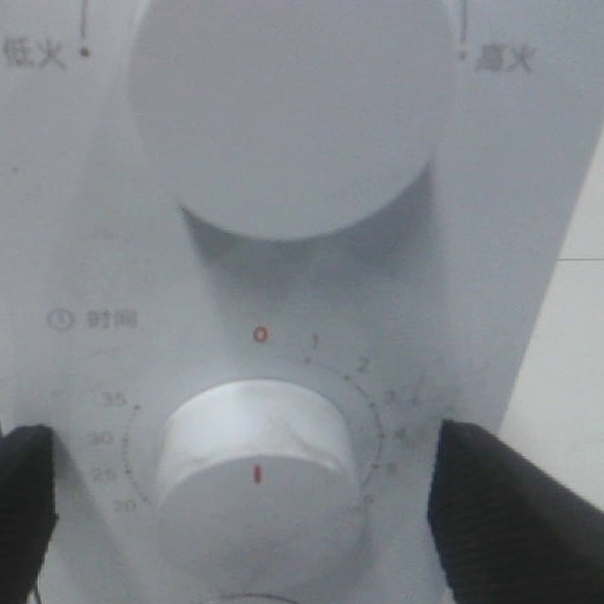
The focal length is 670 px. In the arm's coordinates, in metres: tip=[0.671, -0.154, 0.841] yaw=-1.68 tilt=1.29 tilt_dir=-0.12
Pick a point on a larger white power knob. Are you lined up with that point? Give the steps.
Larger white power knob: at (291, 109)
Going straight down, the gripper lands at: (243, 471)
Offset right in the picture ≈ 0.002 m
Offset up in the picture ≈ -0.005 m (measured in the arm's xy plane; from this camera angle, the point appears above the landing spot)
Picture right, in the arm's axes = (cos(yaw), sin(yaw)) = (cos(-1.68), sin(-1.68)) = (-0.109, -0.994)
Picture up, in the arm's axes = (-sin(yaw), cos(yaw)) = (0.994, -0.109)
Move = offset right * picture right + offset up * picture up = 0.002 * (-0.109, -0.994) + (-0.005) * (0.994, -0.109) = (-0.005, -0.001) m
Goal = tip + move = (0.671, -0.154) + (-0.005, -0.001) = (0.666, -0.155) m
Length of the move = sqrt((-0.005)^2 + (-0.001)^2) = 0.005 m
Lined up (within 0.02 m)? 0.005 < 0.02, so yes
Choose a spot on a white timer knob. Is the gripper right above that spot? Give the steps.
White timer knob: at (261, 466)
Going straight down, the gripper lands at: (243, 471)
Offset right in the picture ≈ 0.002 m
Offset up in the picture ≈ -0.008 m
Picture right, in the arm's axes = (cos(yaw), sin(yaw)) = (cos(-1.68), sin(-1.68)) = (-0.109, -0.994)
Picture up, in the arm's axes = (-sin(yaw), cos(yaw)) = (0.994, -0.109)
Move = offset right * picture right + offset up * picture up = 0.002 * (-0.109, -0.994) + (-0.008) * (0.994, -0.109) = (-0.008, -0.001) m
Goal = tip + move = (0.671, -0.154) + (-0.008, -0.001) = (0.663, -0.155) m
Length of the move = sqrt((-0.008)^2 + (-0.001)^2) = 0.008 m
Lined up (within 0.02 m)? 0.008 < 0.02, so yes
